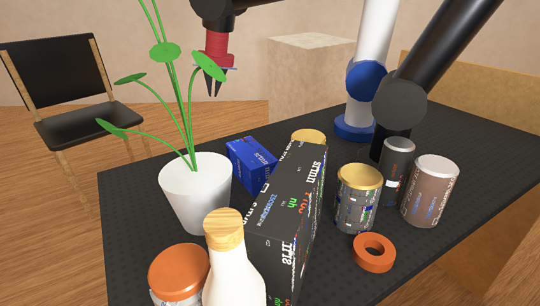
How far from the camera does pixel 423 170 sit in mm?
446

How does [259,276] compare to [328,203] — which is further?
[328,203]

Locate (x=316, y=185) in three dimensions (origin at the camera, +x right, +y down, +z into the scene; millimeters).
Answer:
(65, 45, 380)

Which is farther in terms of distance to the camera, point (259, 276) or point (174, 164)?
point (174, 164)

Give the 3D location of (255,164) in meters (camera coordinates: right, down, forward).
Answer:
(-0.031, 0.024, 0.558)

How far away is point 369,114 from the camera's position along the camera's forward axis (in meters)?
0.74

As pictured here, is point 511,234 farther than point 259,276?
Yes

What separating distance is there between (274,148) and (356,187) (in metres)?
0.34

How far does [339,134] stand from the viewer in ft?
2.56

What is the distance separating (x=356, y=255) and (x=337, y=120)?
1.498 feet

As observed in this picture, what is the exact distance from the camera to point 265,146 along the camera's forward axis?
75.2cm

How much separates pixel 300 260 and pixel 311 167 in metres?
0.12

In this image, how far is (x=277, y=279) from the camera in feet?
1.04

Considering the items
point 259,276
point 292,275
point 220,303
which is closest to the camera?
point 220,303

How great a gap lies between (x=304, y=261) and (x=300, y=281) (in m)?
0.03

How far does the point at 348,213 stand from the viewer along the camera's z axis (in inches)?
18.21

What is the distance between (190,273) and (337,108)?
0.82 m

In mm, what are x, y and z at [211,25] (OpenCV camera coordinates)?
(-132, -285, 612)

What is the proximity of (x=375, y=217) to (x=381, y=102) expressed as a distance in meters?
0.22

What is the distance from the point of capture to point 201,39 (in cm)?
257.9

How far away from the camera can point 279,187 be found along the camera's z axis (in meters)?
0.35

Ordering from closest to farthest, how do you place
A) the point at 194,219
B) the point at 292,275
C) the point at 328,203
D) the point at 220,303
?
the point at 220,303 < the point at 292,275 < the point at 194,219 < the point at 328,203

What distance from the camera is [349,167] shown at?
1.553 feet
